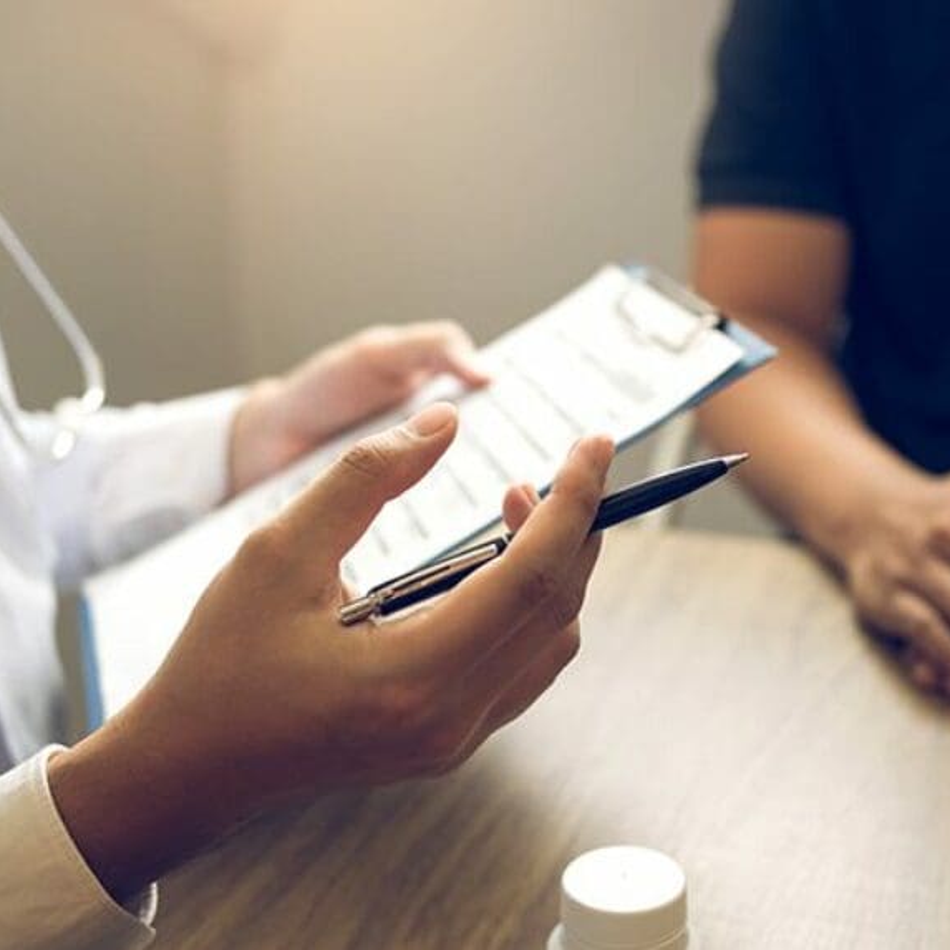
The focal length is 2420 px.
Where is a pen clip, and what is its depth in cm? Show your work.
Position in the image: (416, 582)
Edge pixels: (340, 619), (503, 542)
Size in the image = sqrt((503 - 340)^2 + (619 - 542)^2) = 180 px
Physical size: about 5.6 cm
Depth = focal length * physical size / size in the image = 2420 * 5.6 / 180 = 75.3 cm
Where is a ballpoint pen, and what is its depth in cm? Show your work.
Position in the image: (496, 547)
Edge pixels: (340, 617), (745, 455)
Size in the image = sqrt((745 - 340)^2 + (617 - 455)^2) = 436 px
Physical size: about 13.9 cm
Depth = focal length * physical size / size in the image = 2420 * 13.9 / 436 = 77.2 cm
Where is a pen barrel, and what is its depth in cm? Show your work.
Position in the image: (654, 494)
Edge pixels: (591, 526), (727, 466)
Size in the image = sqrt((727 - 591)^2 + (526 - 466)^2) = 149 px
Physical size: about 4.8 cm
Depth = focal length * physical size / size in the image = 2420 * 4.8 / 149 = 78.0 cm
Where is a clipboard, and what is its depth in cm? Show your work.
Position in the image: (592, 309)
Edge pixels: (85, 647), (722, 314)
Size in the image = sqrt((722 - 85)^2 + (647 - 314)^2) = 719 px
Physical size: about 28.0 cm
Depth = focal length * physical size / size in the image = 2420 * 28.0 / 719 = 94.2 cm
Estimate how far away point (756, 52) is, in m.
1.256
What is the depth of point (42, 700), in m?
0.979
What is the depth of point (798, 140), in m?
1.260
